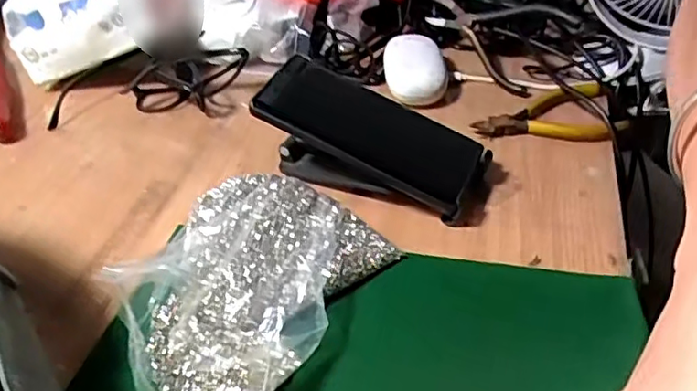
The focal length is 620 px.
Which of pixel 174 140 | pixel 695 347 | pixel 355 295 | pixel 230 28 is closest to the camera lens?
pixel 695 347

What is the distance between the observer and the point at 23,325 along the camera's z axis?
356mm

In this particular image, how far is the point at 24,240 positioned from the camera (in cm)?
45.9

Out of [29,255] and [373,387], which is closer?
[373,387]

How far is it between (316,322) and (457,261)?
106mm

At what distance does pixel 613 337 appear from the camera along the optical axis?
1.114ft

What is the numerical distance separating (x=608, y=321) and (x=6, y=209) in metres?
0.443

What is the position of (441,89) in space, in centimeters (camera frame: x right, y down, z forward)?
(8.2, -9.4, 54.3)

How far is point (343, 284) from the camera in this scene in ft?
1.255

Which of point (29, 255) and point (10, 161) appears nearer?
point (29, 255)

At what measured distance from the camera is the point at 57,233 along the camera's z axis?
46.3cm

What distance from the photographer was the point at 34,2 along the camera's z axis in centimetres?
59.1

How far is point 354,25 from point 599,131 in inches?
10.89

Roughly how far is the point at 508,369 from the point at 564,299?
2.45 inches

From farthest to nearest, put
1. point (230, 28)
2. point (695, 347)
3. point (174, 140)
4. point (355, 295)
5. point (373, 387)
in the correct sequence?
point (230, 28) > point (174, 140) > point (355, 295) > point (373, 387) > point (695, 347)

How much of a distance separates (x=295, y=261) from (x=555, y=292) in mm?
160

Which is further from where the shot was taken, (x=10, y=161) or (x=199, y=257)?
(x=10, y=161)

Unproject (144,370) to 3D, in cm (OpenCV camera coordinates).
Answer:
(-11.2, 9.6, 33.9)

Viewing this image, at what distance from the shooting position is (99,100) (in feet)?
1.988

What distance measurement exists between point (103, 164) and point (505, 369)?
0.367m

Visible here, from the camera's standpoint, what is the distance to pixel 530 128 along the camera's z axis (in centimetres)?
50.2

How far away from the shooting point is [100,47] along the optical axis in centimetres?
58.6

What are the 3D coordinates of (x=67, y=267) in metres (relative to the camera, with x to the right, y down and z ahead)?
(-0.197, 0.050, 0.432)
